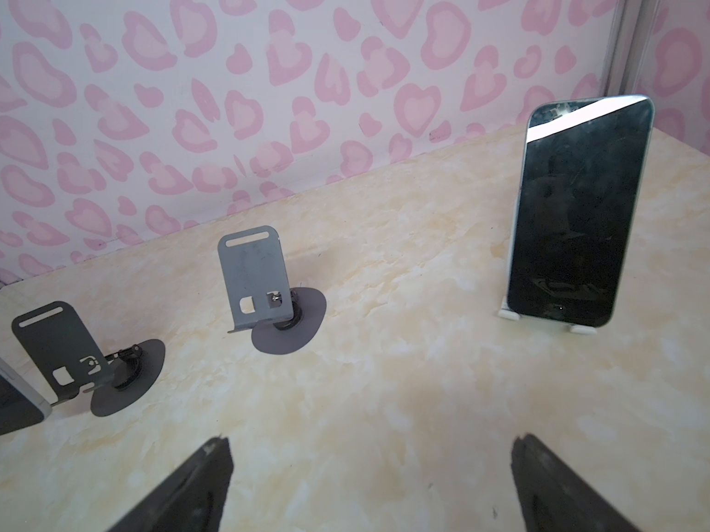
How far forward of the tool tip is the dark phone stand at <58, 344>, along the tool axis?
16.4 cm.
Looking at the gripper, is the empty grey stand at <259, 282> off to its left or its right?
Left.
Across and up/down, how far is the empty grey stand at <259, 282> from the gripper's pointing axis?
Left 9.6 cm, down 4.3 cm.
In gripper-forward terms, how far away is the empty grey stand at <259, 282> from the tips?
18.8 cm.
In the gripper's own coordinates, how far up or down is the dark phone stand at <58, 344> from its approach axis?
Down 8.8 cm.
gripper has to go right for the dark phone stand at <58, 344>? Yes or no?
No.
